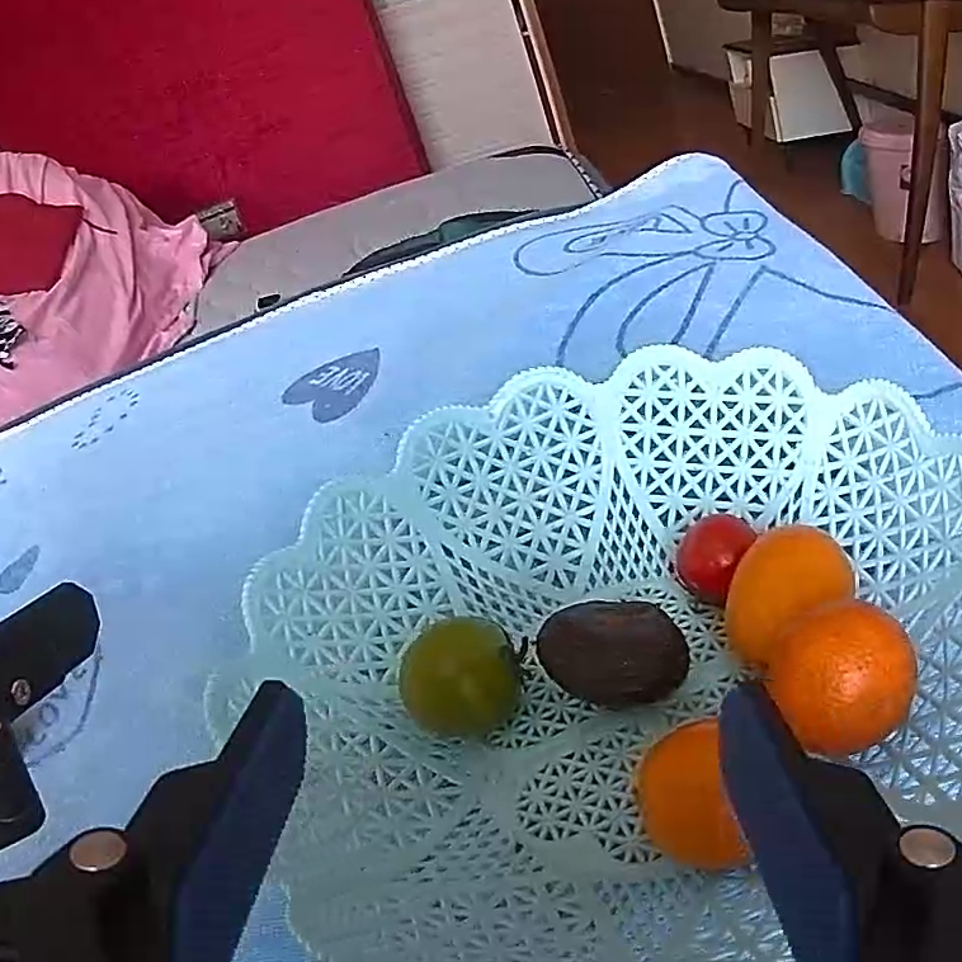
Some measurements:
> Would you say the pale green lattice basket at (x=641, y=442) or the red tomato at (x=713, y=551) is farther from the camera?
pale green lattice basket
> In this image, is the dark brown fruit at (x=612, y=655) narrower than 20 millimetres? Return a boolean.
false
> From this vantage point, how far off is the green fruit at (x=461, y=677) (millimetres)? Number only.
212
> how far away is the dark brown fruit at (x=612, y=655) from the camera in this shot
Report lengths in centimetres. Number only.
20.6
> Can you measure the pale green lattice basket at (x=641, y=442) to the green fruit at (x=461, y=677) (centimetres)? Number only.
10.7
